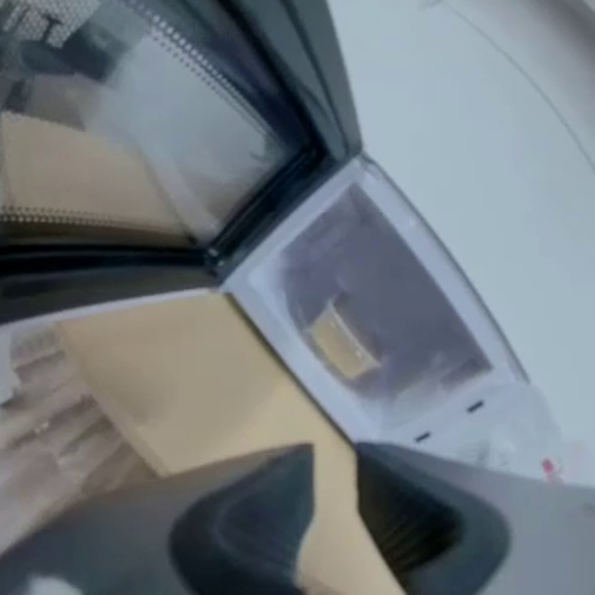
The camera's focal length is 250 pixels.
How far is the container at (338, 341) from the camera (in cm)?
34.9
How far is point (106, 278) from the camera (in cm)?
14.0
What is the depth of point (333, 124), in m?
0.168
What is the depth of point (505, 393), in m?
0.259
